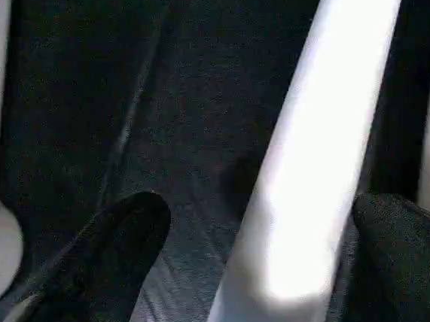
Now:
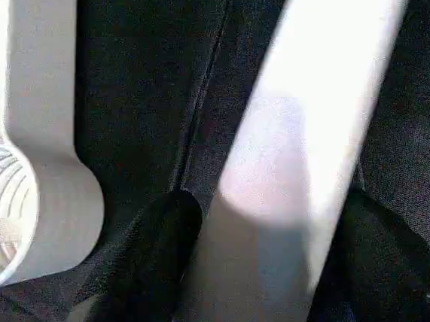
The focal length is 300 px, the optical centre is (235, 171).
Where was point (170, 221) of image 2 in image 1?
on the gripper
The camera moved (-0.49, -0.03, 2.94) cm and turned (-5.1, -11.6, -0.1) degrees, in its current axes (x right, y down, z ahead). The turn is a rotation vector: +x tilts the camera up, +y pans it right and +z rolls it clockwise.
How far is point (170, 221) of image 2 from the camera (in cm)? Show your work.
Same point in image 1: it moves with the camera, so can't triangulate
Depth ~ 8.2 cm
